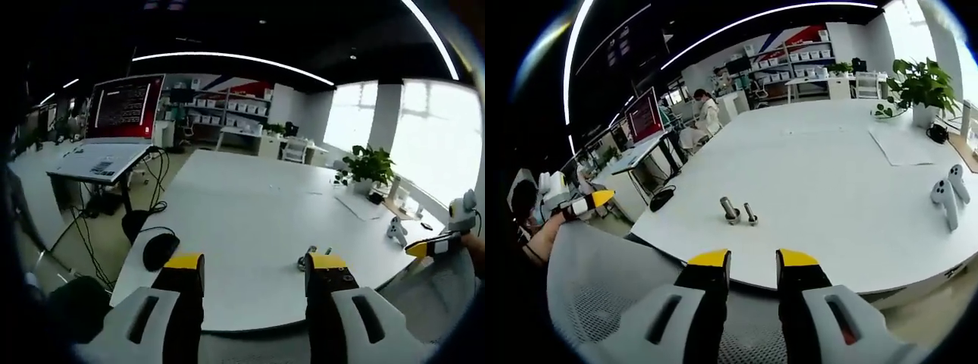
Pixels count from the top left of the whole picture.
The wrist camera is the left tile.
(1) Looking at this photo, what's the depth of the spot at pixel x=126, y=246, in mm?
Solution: about 1034 millimeters
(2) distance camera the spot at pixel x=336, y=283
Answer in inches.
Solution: about 2.7 inches
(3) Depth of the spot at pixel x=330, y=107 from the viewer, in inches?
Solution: about 157.8 inches
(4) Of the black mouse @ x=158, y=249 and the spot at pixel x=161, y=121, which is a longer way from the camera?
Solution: the spot at pixel x=161, y=121
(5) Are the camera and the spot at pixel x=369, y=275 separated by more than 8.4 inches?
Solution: yes
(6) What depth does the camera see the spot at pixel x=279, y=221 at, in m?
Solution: about 0.520 meters
